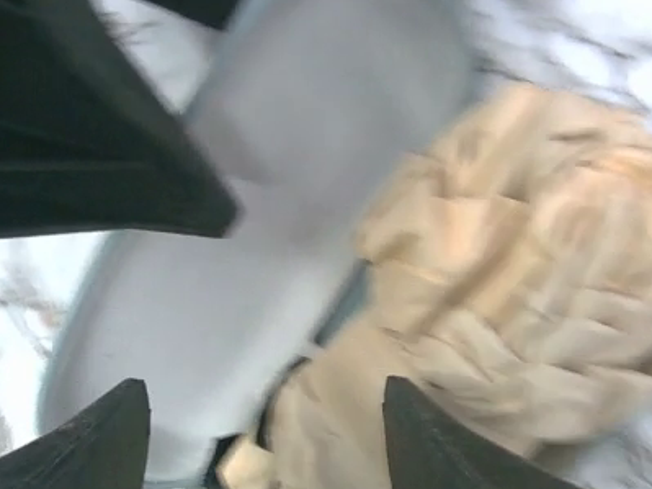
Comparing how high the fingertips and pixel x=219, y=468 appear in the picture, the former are higher.
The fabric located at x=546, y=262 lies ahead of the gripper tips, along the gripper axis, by 0.6 in.
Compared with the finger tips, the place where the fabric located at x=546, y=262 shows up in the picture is higher.
